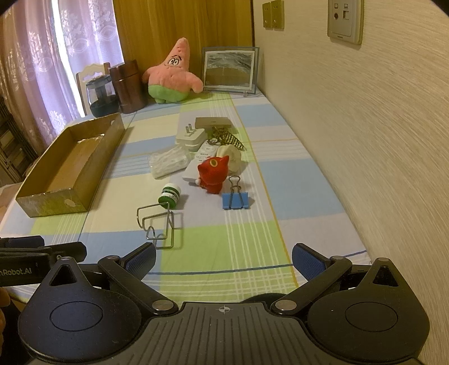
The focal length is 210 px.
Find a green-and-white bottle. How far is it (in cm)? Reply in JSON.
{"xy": [169, 195], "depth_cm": 32.4}
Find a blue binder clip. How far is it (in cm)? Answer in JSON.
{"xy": [234, 197], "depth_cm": 32.8}
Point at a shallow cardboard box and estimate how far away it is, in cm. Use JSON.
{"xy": [70, 165], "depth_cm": 47.5}
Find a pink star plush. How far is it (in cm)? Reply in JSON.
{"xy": [171, 79], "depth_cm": 60.4}
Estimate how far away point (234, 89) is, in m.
0.675
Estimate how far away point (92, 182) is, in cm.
38.2
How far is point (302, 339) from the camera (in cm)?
4.2
